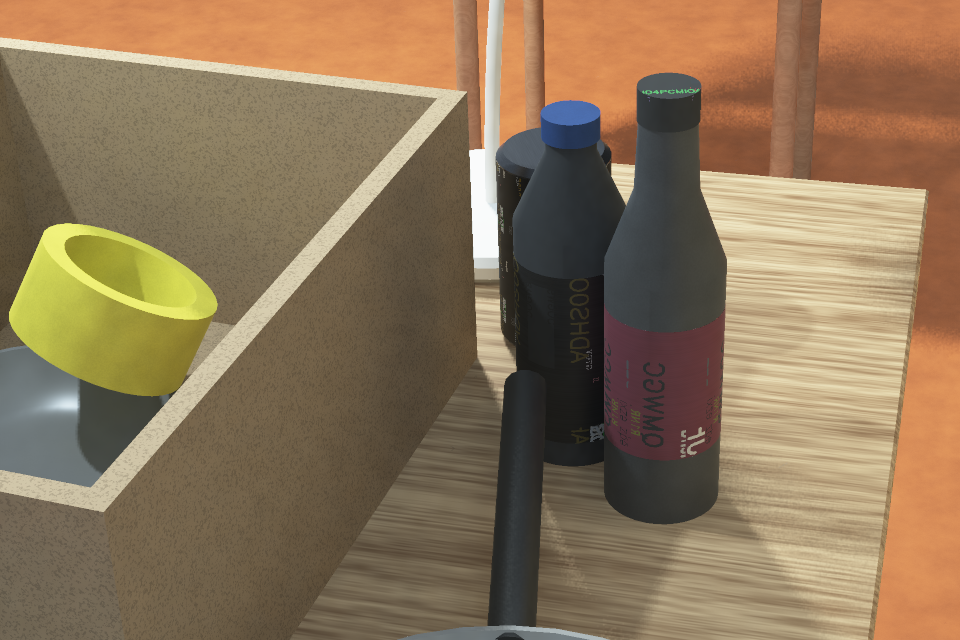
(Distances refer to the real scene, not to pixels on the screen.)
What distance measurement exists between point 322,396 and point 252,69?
0.822 ft

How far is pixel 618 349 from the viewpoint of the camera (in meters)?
0.937

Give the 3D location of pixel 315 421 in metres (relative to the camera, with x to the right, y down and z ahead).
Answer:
(-0.078, 0.048, 0.899)

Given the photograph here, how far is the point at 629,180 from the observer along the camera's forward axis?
1.315 meters

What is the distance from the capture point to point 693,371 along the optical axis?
0.933 m

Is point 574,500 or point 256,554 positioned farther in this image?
point 574,500

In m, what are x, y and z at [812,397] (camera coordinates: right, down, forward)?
(0.188, 0.044, 1.074)

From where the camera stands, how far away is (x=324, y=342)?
896mm

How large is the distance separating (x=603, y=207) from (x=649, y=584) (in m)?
0.189

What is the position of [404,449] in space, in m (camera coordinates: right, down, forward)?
(-0.041, 0.070, 1.025)

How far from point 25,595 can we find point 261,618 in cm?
14.6

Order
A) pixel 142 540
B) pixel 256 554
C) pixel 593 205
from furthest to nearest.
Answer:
pixel 593 205 > pixel 256 554 > pixel 142 540

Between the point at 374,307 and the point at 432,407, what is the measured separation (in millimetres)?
124

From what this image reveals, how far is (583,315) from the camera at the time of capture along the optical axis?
0.976 meters

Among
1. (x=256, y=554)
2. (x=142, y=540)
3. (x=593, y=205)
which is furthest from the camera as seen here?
(x=593, y=205)

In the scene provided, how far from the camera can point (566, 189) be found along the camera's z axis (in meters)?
0.952

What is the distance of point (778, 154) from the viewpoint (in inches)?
88.17

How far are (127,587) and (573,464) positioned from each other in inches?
13.35

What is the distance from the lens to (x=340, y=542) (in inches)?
37.56

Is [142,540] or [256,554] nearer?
[142,540]

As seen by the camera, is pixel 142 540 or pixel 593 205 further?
pixel 593 205

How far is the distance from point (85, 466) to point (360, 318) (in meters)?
0.196

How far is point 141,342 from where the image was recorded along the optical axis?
99.1cm
